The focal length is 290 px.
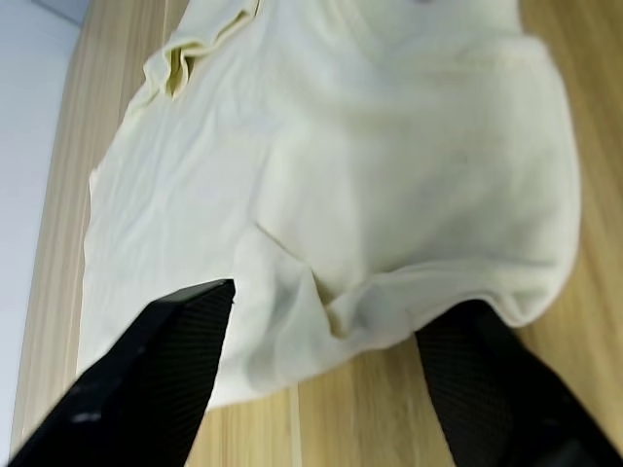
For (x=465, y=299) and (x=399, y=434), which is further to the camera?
(x=399, y=434)

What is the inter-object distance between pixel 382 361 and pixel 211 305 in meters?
0.069

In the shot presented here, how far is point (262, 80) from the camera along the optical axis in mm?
191

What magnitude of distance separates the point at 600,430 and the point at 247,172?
0.183 meters

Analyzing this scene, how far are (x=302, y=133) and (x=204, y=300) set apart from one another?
11.4 cm

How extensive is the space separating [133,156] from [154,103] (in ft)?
0.199

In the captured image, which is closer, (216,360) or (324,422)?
(216,360)

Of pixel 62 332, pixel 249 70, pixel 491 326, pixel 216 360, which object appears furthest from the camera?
pixel 62 332

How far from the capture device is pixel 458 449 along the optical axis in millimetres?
68

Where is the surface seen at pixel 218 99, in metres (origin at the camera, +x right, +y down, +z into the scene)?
(-0.074, -0.116, 0.223)

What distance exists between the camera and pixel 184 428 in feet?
0.231

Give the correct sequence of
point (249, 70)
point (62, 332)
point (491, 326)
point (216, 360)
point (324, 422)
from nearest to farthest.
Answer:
point (491, 326) → point (216, 360) → point (324, 422) → point (249, 70) → point (62, 332)

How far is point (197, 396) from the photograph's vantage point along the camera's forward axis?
0.252 ft

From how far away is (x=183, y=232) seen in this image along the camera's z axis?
22.9cm

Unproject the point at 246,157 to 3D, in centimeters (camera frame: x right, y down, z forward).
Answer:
(-4.4, -6.1, 18.8)

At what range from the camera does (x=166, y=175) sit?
261 millimetres

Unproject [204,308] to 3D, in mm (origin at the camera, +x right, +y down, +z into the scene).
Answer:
(-30, 15, 79)

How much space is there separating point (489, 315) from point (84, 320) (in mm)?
420

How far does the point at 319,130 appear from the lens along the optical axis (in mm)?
153

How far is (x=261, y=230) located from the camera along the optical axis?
0.528 ft

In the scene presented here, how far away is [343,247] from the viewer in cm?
12.8

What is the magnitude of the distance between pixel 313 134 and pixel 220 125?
96 millimetres
